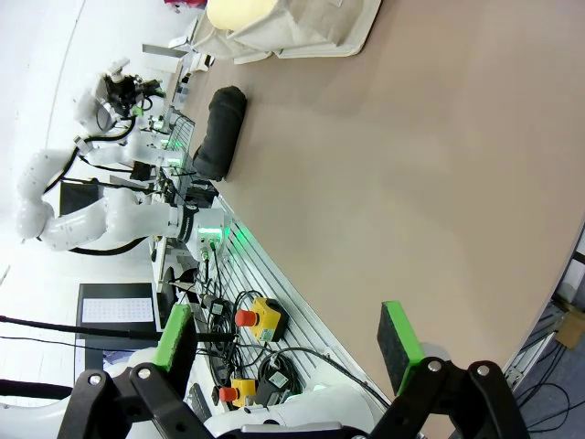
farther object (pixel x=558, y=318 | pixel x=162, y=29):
Pixel x=162, y=29.
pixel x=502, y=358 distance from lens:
19 centimetres.
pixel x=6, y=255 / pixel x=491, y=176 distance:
523 centimetres.
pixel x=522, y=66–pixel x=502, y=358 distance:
23 centimetres.
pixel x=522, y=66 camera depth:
20 centimetres.
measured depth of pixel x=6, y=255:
336 centimetres.
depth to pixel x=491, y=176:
22 centimetres.
